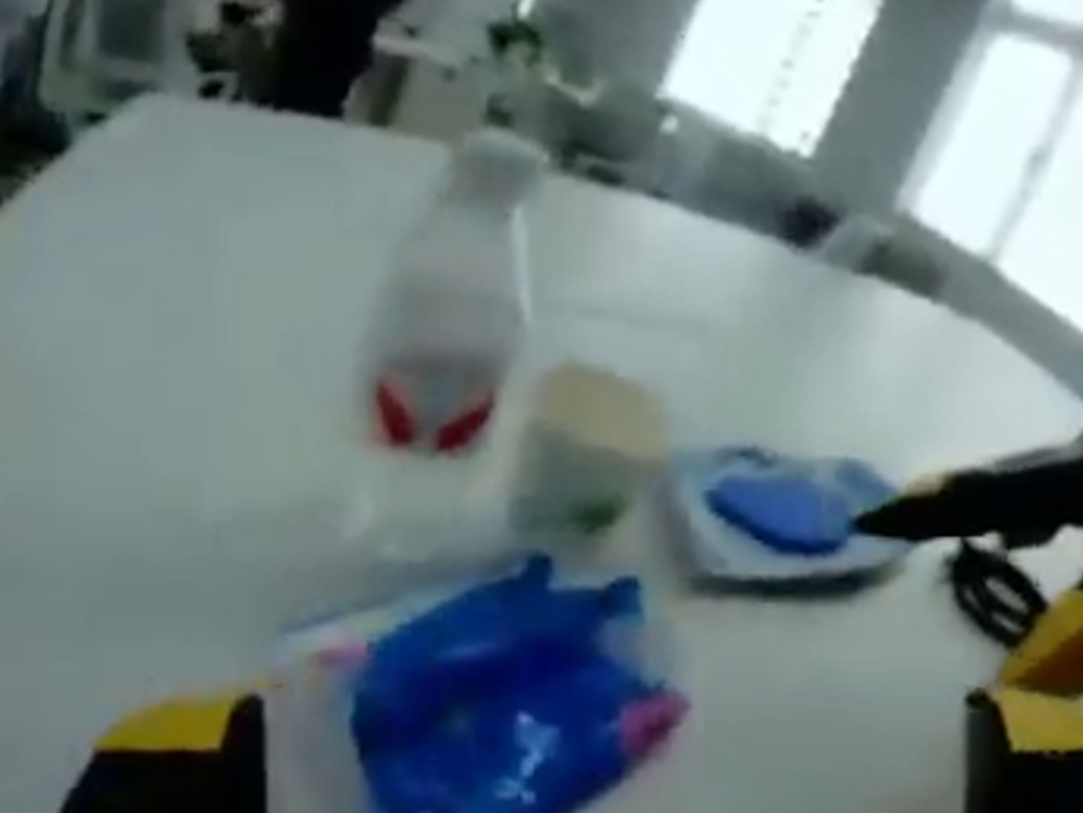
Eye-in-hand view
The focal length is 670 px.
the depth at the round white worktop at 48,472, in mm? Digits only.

216

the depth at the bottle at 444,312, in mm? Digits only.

216

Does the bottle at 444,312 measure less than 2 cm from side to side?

no

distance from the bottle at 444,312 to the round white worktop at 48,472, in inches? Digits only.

8

